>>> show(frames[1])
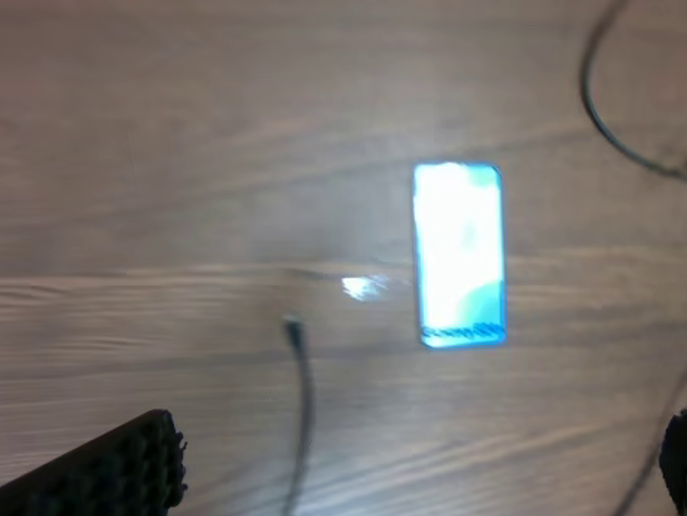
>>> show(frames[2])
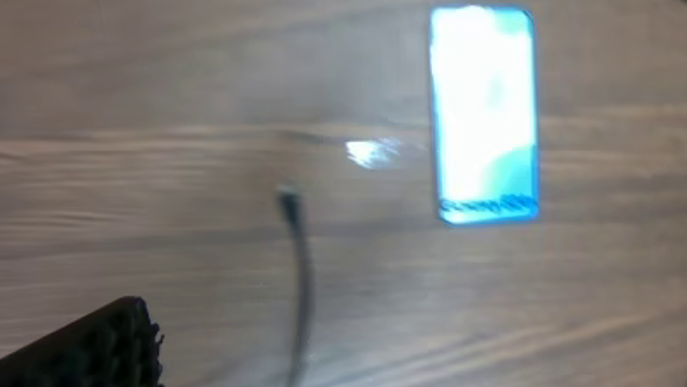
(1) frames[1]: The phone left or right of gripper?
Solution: right
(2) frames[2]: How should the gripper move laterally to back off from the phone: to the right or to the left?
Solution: left
